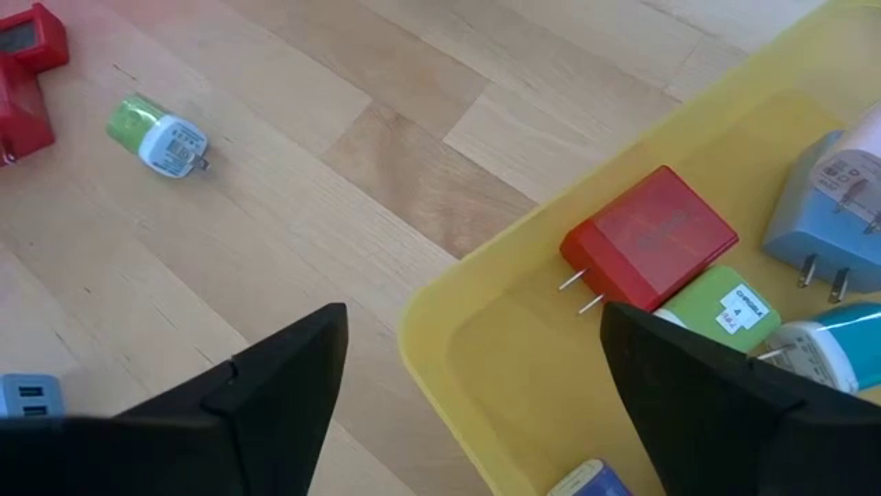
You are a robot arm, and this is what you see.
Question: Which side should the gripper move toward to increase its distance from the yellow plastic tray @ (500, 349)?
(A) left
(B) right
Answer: (A)

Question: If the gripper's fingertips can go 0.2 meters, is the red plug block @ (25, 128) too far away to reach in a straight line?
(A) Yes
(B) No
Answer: (A)

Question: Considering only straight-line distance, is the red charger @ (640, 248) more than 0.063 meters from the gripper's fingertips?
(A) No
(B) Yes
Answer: (B)

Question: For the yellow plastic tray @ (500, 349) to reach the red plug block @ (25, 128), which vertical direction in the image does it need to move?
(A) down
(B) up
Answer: (B)

